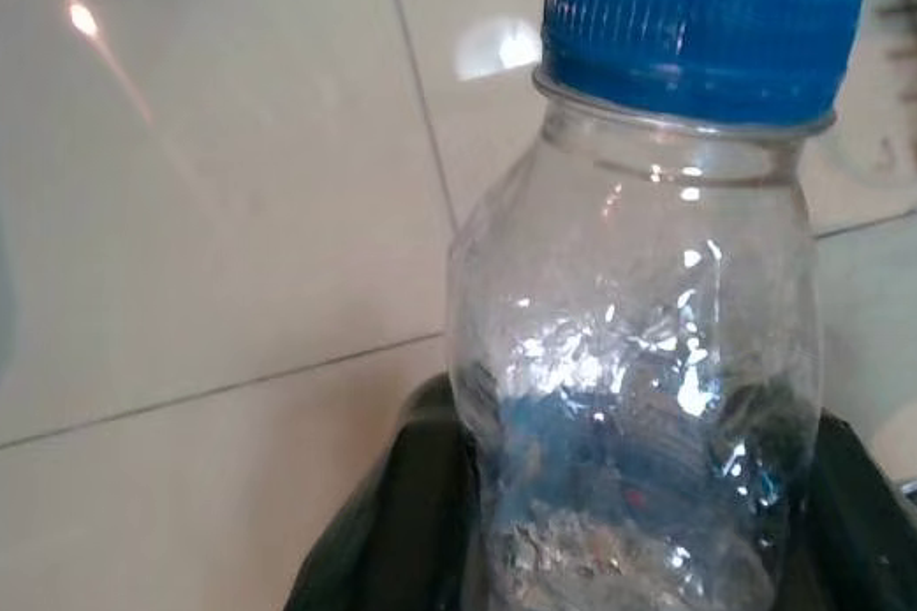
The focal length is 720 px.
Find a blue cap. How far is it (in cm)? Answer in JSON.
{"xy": [704, 9], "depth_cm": 6.1}
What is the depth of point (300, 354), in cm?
64.9
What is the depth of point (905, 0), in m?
0.704
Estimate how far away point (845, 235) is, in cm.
68.4
